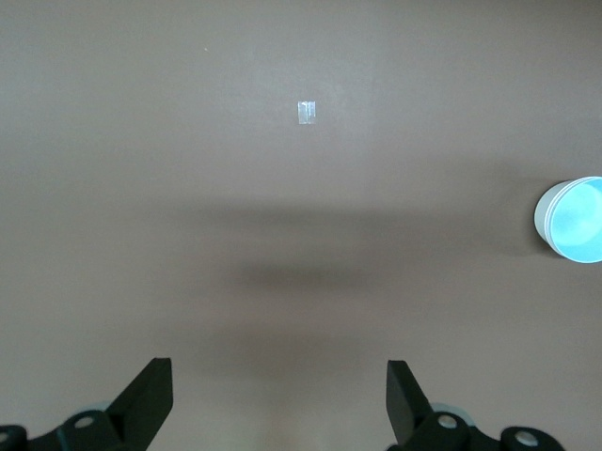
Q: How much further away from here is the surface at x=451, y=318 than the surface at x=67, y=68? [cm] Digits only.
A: 8.4
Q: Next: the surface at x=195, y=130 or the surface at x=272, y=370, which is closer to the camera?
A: surface at x=195, y=130
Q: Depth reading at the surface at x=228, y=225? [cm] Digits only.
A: 55.7
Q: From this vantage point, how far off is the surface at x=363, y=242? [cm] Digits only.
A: 56.2
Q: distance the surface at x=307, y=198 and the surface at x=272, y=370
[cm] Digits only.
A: 30.0
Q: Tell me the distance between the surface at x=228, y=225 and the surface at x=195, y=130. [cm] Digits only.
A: 14.8
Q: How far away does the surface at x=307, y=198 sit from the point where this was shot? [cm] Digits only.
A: 54.6
